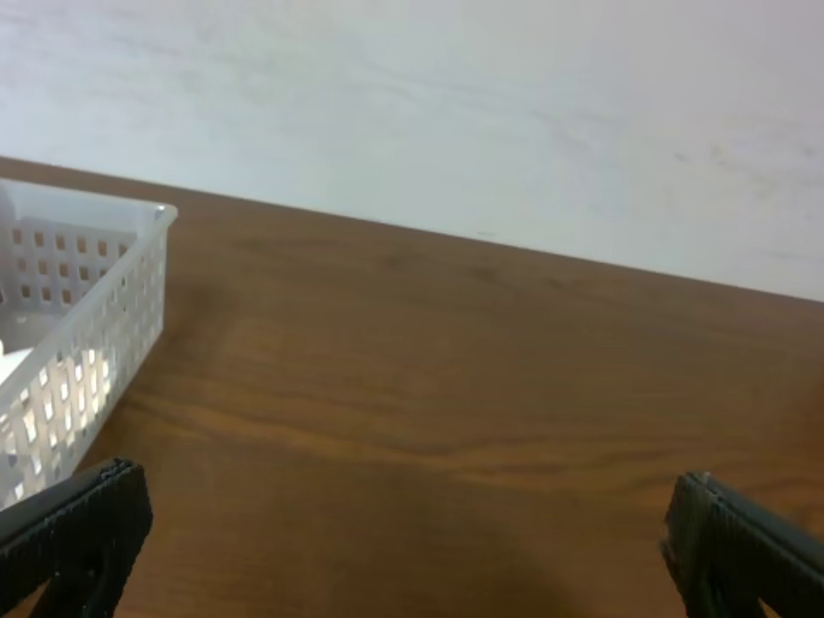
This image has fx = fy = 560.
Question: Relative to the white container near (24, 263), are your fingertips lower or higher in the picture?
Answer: lower

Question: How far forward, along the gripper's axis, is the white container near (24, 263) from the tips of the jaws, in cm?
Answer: approximately 27.4 centimetres

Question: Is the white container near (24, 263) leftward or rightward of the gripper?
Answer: left

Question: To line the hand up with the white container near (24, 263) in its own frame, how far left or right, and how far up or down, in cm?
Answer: 25.5 centimetres left; 5.6 centimetres down

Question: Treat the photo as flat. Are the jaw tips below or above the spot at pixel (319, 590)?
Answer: above

